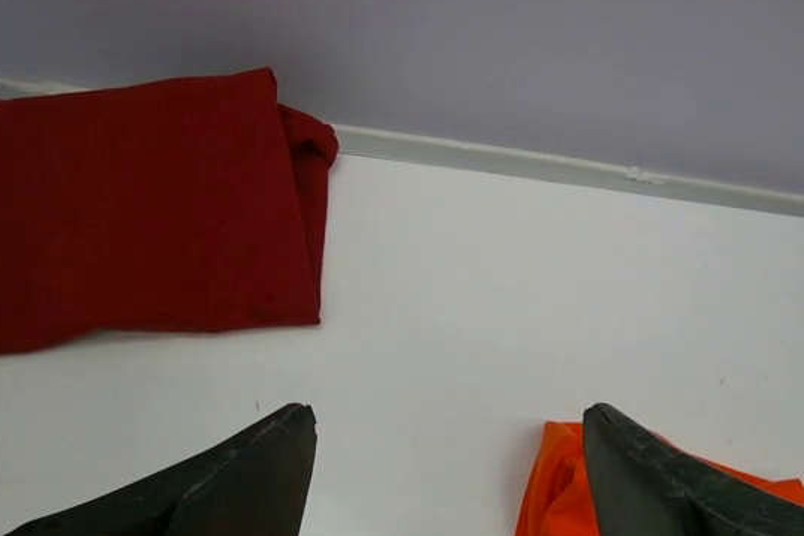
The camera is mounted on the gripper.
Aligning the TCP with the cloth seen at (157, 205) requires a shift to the left.
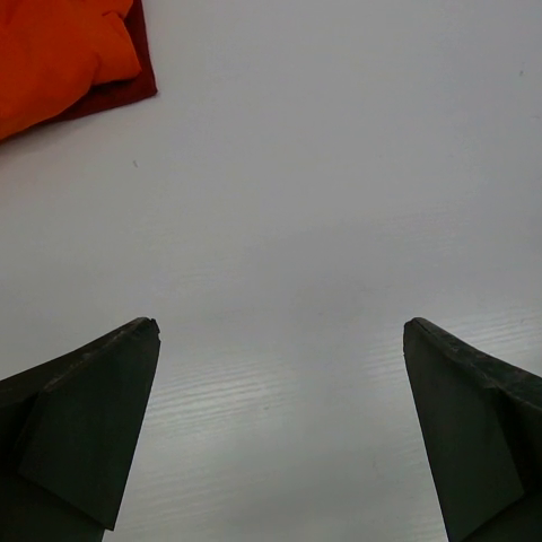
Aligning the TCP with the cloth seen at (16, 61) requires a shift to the left.
